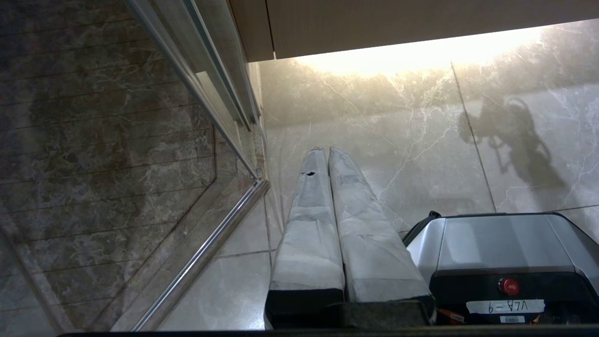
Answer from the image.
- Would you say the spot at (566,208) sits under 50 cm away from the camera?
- Yes.
